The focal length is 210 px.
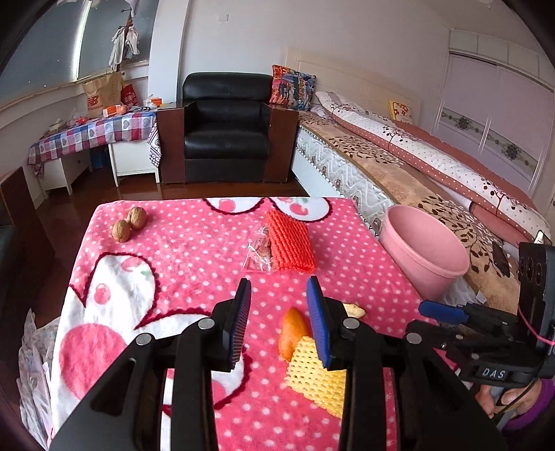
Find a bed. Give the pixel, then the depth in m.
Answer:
(416,173), 0.725 m

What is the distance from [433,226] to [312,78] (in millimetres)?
1689

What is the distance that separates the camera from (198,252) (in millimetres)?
287

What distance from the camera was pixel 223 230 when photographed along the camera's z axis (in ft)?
1.078

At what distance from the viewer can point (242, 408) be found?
0.463 ft

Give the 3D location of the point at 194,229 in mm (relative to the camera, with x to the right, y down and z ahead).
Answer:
(-132, 1, 319)

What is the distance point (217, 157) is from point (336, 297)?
124.3 centimetres

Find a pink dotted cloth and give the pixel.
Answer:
(179,256)

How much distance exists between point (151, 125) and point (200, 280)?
50.20 inches

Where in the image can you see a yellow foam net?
(317, 376)

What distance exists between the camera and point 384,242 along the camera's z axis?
0.376 meters

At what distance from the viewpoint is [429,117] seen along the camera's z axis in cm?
207.0

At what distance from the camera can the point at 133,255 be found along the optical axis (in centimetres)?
25.5

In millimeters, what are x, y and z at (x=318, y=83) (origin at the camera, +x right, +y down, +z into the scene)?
(365, -1316, 1591)

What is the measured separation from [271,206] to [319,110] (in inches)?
59.75

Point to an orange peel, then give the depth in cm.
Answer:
(290,331), 20.5 cm

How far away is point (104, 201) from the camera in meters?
1.111

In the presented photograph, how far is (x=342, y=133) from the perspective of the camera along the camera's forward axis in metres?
1.081

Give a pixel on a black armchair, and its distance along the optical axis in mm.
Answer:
(227, 128), 1325 mm

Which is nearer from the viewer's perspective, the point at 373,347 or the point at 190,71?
the point at 373,347

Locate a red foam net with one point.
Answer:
(290, 242)

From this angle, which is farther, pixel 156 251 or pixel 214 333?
pixel 156 251

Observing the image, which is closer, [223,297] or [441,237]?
[223,297]
